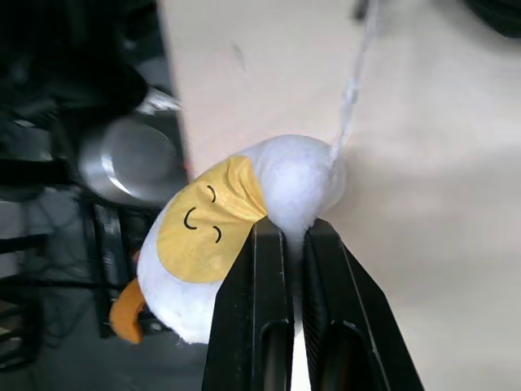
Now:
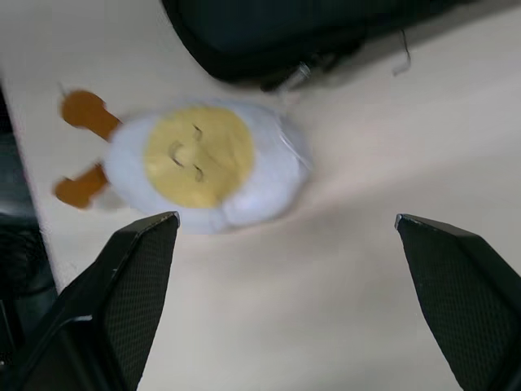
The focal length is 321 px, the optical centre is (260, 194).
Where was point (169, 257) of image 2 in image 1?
on the gripper
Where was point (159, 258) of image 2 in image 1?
on the gripper
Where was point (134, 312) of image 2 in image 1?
on the gripper
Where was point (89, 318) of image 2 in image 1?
on the gripper
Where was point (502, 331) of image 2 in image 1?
on the gripper
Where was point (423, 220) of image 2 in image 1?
on the gripper
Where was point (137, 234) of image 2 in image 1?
on the gripper
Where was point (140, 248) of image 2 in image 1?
on the gripper
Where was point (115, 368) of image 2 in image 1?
on the gripper
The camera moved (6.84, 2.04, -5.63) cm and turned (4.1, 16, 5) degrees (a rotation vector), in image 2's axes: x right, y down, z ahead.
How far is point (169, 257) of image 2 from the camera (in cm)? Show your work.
In image 1: it moves with the camera, so can't triangulate
Estimated depth ≈ 9.7 cm
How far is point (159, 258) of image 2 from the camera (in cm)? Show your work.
In image 1: it moves with the camera, so can't triangulate
Estimated depth ≈ 8.7 cm
